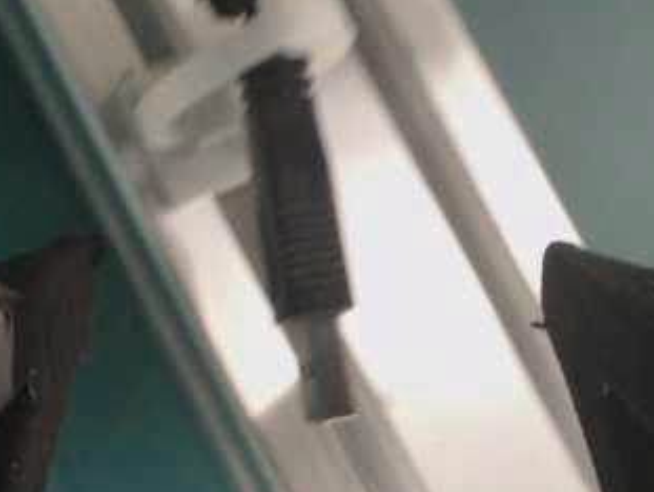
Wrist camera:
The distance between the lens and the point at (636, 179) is 22.8cm.
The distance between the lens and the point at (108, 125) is 17.6cm.
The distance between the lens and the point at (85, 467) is 19.4cm.
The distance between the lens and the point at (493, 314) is 18.6cm.
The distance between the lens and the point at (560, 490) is 18.4cm.
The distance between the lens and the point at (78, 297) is 16.1cm.
